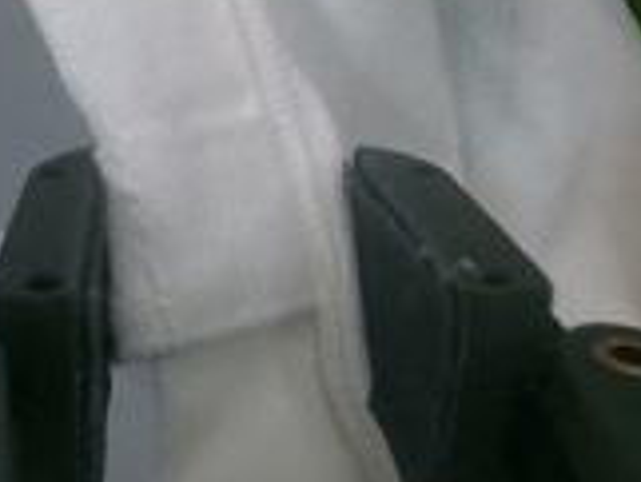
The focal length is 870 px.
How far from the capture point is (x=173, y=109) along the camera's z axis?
0.096m

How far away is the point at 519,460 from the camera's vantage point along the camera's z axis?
8.1 cm

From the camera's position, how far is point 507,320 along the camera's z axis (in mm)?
78

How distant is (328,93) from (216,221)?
1.31 inches

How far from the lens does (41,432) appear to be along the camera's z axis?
74 mm

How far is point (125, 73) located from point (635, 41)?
11.5 cm

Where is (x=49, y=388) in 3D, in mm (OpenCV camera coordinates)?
(-23, 13, 73)

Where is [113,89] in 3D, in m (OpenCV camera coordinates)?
(-0.023, -0.017, 0.094)

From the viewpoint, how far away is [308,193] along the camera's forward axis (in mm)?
100

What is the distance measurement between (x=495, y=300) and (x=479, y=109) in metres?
0.098

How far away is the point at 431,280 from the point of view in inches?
3.24

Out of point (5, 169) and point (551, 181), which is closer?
point (551, 181)

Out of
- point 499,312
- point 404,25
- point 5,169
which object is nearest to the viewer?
point 499,312

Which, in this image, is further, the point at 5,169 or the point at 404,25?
the point at 5,169

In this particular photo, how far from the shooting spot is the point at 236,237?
97 mm

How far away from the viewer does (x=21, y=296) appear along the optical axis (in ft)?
0.234

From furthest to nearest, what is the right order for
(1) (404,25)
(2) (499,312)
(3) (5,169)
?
(3) (5,169) > (1) (404,25) > (2) (499,312)

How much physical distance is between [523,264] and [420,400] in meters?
0.016

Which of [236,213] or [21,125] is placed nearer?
[236,213]

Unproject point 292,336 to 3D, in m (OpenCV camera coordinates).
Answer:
(-0.004, 0.011, 0.104)

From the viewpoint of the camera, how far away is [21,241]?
8.0 centimetres

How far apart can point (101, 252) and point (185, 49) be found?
2.7 cm
